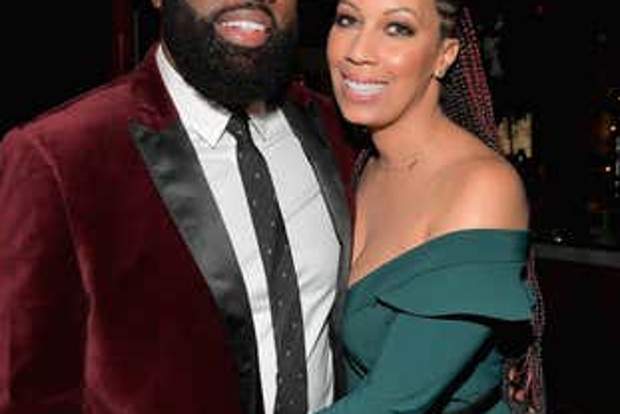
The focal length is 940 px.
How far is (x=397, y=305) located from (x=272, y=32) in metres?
0.47

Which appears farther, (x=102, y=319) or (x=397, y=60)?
(x=397, y=60)

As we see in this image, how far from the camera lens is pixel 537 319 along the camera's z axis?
1811 mm

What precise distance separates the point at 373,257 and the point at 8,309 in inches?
24.0

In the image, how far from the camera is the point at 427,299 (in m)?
1.43

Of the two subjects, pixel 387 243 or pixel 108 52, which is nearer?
pixel 387 243

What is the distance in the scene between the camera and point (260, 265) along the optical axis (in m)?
1.44

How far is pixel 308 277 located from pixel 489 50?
20.2ft

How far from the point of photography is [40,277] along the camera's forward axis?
4.16ft

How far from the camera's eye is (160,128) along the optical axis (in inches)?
55.4

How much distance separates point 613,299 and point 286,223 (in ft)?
16.5

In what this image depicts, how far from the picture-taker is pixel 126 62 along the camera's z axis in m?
5.76

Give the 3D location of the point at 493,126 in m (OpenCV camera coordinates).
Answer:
(0.34, -0.15, 1.73)

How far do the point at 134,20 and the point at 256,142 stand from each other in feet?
14.7

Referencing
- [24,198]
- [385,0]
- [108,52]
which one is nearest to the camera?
[24,198]

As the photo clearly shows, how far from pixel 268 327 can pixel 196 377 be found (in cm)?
15

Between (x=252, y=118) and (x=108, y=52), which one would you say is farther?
(x=108, y=52)

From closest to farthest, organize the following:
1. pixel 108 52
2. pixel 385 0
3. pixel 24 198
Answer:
1. pixel 24 198
2. pixel 385 0
3. pixel 108 52

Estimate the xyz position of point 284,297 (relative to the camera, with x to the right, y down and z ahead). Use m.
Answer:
(-0.04, 0.14, 1.44)

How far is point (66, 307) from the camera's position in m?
1.29

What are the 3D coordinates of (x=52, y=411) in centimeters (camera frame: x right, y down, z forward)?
(-36, 29, 132)

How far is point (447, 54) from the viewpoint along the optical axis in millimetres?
1619

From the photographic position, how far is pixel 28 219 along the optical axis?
4.18 ft
